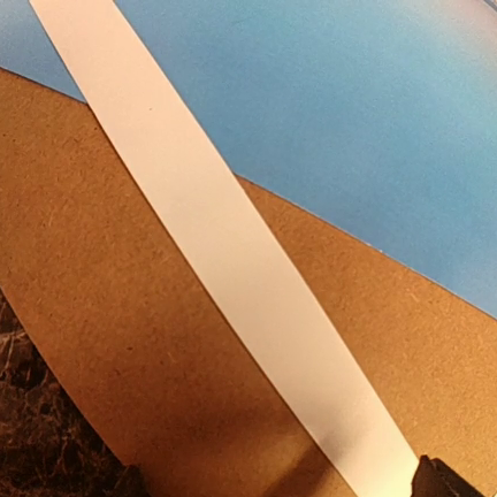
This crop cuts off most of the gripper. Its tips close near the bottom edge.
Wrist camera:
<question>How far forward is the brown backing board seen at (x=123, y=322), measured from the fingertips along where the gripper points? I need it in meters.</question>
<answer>0.023 m.</answer>
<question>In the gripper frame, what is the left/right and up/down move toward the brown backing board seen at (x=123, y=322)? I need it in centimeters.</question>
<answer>Left 4.1 cm, up 3.6 cm.</answer>
